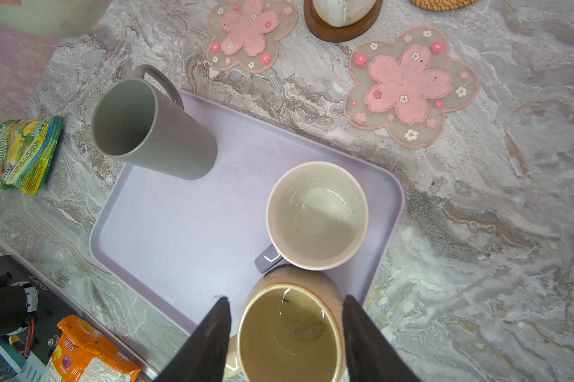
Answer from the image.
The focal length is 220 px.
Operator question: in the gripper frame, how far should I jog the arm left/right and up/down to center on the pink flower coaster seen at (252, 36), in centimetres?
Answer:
left: 4.7, up: 13.3
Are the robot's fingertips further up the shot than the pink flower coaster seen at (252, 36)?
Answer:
no
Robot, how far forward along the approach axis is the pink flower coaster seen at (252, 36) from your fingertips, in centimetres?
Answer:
33.9
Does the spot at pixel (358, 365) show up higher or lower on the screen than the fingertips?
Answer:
lower
